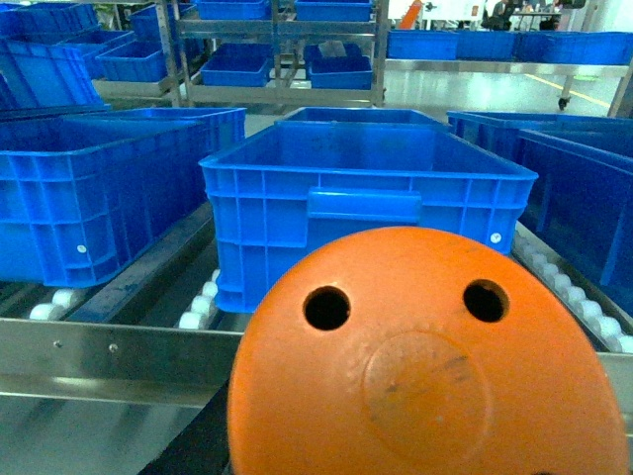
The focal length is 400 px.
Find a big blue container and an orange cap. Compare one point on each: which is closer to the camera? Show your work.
Big blue container: at (302, 185), depth ~ 36.4 cm
Orange cap: at (407, 351), depth ~ 7.1 cm
Comparison: 7.1 < 36.4
Answer: orange cap
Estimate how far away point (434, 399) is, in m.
0.067
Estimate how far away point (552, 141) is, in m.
0.617
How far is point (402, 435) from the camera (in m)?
0.064
